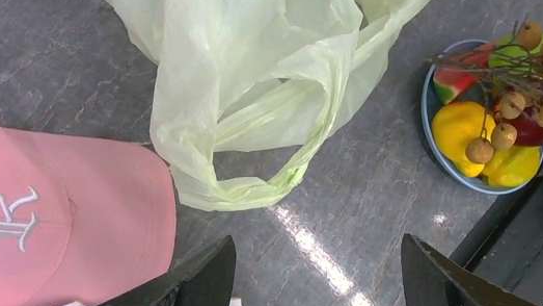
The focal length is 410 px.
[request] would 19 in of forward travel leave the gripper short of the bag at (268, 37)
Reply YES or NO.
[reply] NO.
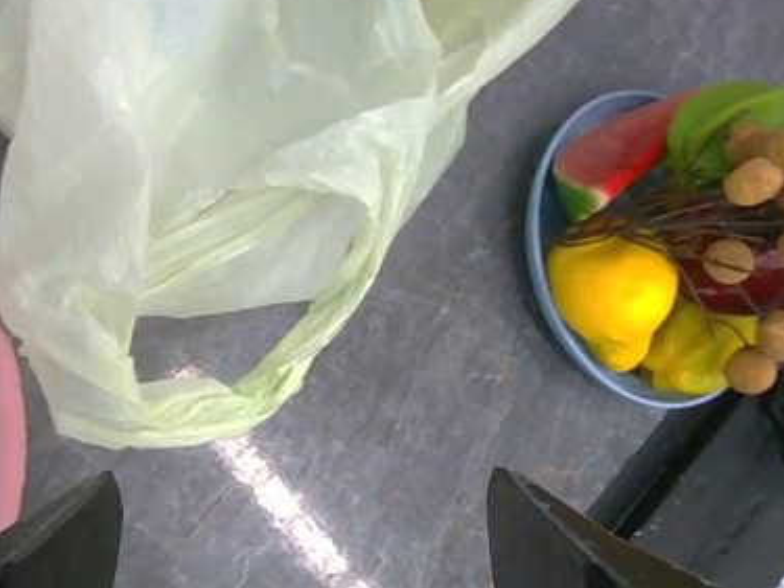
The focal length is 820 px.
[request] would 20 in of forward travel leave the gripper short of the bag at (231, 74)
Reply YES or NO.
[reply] NO.
